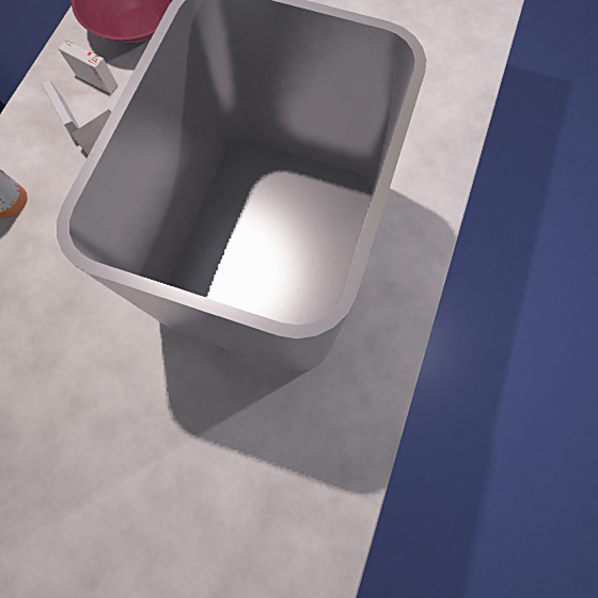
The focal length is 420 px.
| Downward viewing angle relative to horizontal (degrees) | 74 deg |
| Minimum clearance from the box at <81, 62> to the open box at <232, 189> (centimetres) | 17.8 centimeters |
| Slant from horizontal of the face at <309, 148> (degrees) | 90 deg |
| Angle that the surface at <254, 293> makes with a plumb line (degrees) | 90 deg |
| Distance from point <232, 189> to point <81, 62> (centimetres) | 25.1 centimeters |
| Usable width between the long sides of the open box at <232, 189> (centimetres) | 19.2 centimeters |
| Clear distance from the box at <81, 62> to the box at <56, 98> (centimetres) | 3.9 centimeters |
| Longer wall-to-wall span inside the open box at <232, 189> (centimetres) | 24.7 centimeters |
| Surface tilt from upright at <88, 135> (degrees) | 90 deg |
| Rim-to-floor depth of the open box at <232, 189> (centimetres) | 19.7 centimeters |
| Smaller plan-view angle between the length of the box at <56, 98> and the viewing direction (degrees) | 31 deg |
